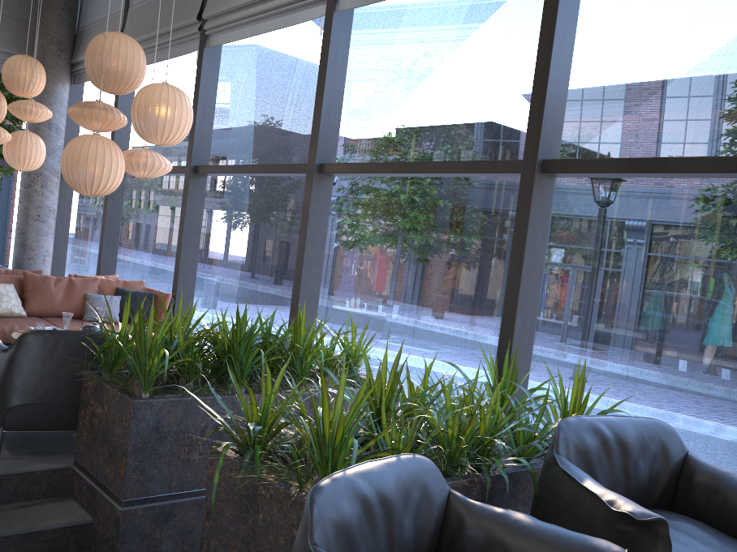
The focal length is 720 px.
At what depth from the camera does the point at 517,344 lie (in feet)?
13.1

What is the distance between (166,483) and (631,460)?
225cm

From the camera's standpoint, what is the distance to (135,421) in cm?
351

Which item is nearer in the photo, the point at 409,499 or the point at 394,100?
the point at 409,499

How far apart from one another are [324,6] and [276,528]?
4352mm

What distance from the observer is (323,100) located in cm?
556

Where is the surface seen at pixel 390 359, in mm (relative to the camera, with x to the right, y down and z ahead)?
(157, 591, 5080)

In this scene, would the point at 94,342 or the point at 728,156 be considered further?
the point at 94,342

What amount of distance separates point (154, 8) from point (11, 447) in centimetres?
553

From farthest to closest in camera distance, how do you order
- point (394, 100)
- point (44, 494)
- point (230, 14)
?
point (230, 14)
point (394, 100)
point (44, 494)

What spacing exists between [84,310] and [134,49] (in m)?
2.69

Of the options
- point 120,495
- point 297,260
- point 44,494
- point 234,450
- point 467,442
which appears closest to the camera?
point 234,450

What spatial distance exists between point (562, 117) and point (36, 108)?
619 centimetres

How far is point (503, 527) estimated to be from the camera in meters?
2.38

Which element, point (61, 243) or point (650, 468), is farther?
point (61, 243)

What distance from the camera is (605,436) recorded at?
10.1ft

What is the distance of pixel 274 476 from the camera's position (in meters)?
2.49

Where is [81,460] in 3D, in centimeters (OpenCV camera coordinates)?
(-159, 102, 395)

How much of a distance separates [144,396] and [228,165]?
3474 millimetres

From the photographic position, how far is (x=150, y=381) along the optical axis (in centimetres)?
358

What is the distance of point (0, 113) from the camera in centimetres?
830

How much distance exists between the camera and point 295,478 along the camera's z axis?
8.82ft

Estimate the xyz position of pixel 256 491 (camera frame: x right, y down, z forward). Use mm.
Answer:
(-417, 800, 2650)
